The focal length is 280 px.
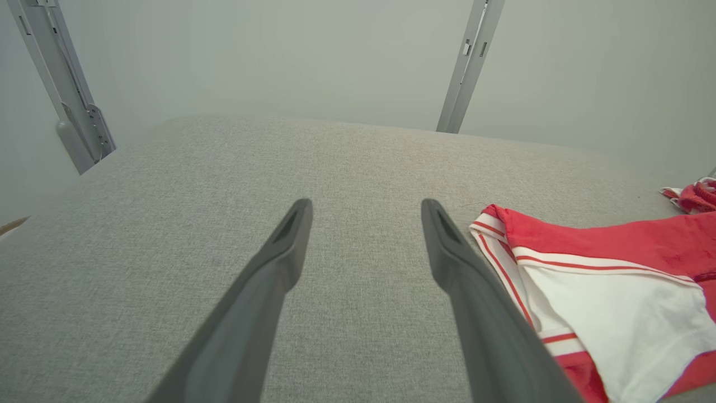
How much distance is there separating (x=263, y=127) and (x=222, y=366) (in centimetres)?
41.6

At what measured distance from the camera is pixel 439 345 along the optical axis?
19.3 cm

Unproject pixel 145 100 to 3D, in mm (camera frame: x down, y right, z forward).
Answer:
(-254, -583, 731)

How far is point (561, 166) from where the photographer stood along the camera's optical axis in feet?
1.43

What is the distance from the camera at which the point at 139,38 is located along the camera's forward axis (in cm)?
64.3

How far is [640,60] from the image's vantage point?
0.72 m

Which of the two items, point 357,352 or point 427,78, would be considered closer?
point 357,352

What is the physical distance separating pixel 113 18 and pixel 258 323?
2.951ft

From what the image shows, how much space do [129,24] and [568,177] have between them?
0.97 meters

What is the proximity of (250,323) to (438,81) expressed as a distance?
0.80 m

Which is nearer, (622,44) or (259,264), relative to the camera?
(259,264)

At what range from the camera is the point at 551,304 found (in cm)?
20.6

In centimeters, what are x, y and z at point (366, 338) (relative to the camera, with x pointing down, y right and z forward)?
(10.3, 0.6, 19.0)

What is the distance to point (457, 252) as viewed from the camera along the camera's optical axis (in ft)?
0.26

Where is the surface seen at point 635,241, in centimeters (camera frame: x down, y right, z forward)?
(5.0, 28.4, 26.5)

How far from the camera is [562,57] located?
2.332 feet

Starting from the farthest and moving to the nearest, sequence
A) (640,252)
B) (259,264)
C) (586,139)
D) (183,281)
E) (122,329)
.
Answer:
(586,139) → (640,252) → (183,281) → (122,329) → (259,264)

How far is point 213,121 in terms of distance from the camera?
1.446 ft

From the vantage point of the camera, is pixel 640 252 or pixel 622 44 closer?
pixel 640 252

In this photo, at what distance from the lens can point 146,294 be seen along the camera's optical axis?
0.635 ft

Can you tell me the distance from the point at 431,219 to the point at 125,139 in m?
1.01

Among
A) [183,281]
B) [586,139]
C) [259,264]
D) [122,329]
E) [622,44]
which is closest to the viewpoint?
[259,264]

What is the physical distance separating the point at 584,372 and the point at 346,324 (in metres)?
0.17
